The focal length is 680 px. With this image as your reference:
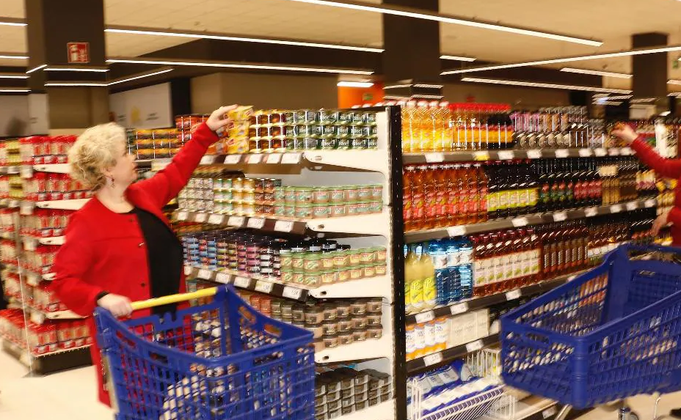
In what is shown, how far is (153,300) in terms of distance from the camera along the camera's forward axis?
2.47m

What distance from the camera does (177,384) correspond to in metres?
2.15

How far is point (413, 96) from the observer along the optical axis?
1090cm

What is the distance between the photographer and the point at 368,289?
3147 mm

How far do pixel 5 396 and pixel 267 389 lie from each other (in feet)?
12.2

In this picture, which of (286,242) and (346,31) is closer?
(286,242)

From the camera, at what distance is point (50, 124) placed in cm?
707

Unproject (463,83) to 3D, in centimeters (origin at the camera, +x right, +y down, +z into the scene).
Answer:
(362, -371, 2020)

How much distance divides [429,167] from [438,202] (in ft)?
0.68

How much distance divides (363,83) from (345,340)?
15.7 meters

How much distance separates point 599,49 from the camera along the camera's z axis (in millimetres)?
16890

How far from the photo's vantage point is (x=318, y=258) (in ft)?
9.93

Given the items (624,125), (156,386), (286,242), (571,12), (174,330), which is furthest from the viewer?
(571,12)

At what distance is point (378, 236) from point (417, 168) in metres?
0.49

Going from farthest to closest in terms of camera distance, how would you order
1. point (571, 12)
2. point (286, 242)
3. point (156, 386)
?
point (571, 12) > point (286, 242) > point (156, 386)

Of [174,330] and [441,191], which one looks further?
[441,191]

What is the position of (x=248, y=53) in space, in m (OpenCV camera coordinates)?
(-1.90, -3.24, 14.24)

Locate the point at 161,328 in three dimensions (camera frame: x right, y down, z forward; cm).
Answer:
(-69, 46, 263)

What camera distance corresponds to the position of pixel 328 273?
10.0 ft

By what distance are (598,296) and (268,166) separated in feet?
6.64

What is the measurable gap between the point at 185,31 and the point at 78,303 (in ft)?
26.6

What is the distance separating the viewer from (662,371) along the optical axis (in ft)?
9.85

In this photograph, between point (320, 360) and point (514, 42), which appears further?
point (514, 42)
